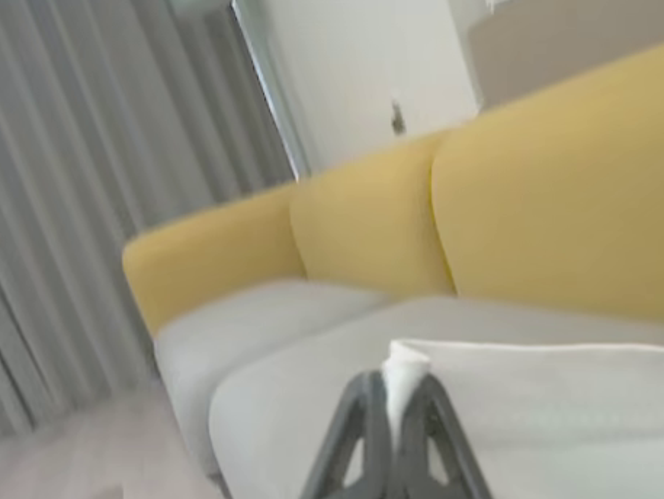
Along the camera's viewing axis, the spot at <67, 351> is 3282 mm out.
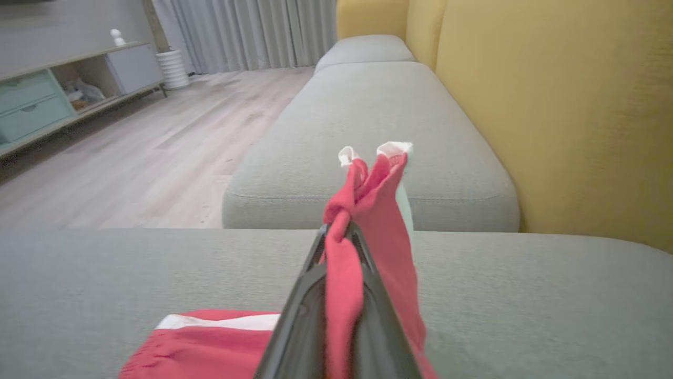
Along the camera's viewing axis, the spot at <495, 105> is 585 mm out.
